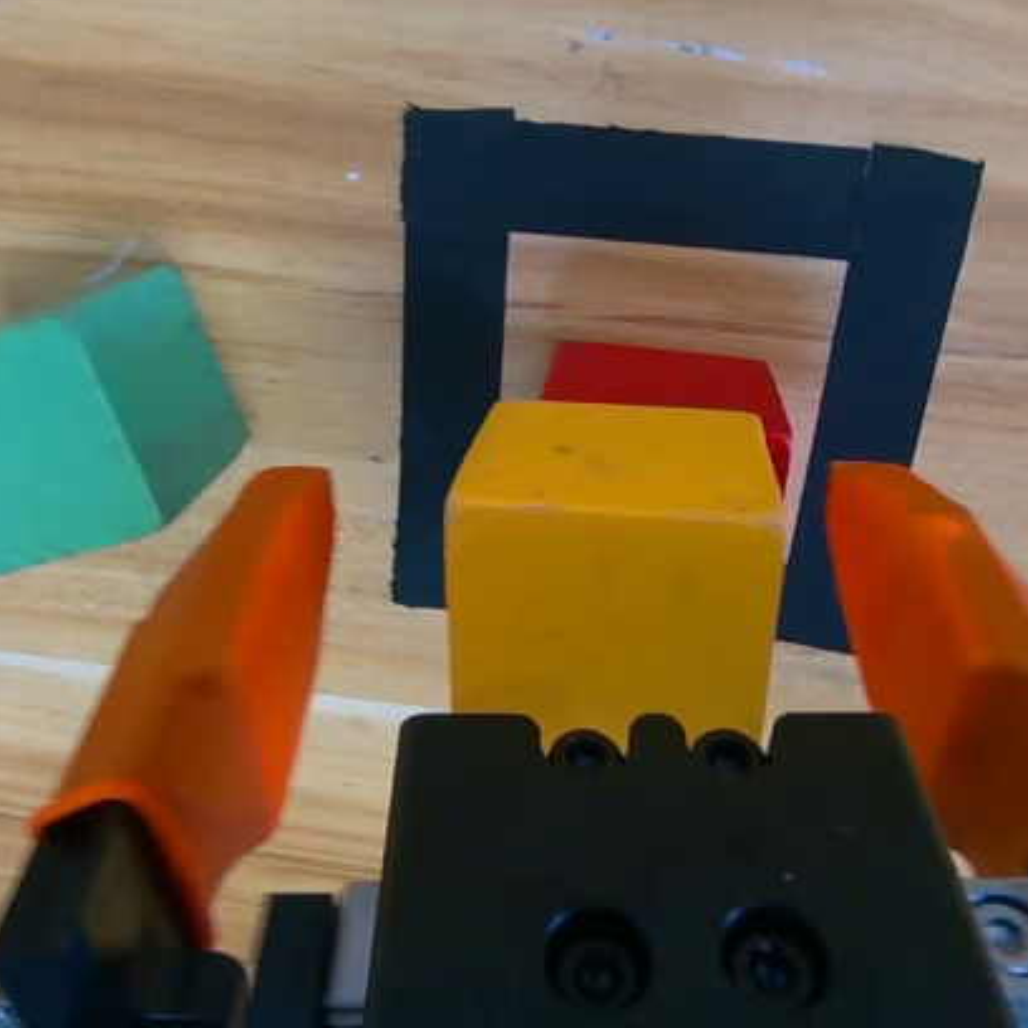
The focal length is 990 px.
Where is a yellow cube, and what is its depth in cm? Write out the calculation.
Pixel: (613, 548)
Edge pixels: (447, 573), (782, 573)
Span in pixels = 782 - 447 = 335 px
Real span ≈ 4.0 cm
Depth = focal length * real span / span in pixels = 990 * 4.0 / 335 = 11.8 cm
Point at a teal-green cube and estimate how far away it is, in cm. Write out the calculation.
Pixel: (59, 429)
Edge pixels: (24, 315), (110, 544)
Span in pixels = sqrt((110 - 24)^2 + (544 - 315)^2) = 245 px
Real span ≈ 4.0 cm
Depth = focal length * real span / span in pixels = 990 * 4.0 / 245 = 16.2 cm
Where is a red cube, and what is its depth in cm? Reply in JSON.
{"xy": [626, 374], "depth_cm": 17.5}
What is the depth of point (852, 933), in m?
0.063
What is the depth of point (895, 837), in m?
0.069
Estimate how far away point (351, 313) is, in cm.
19.2
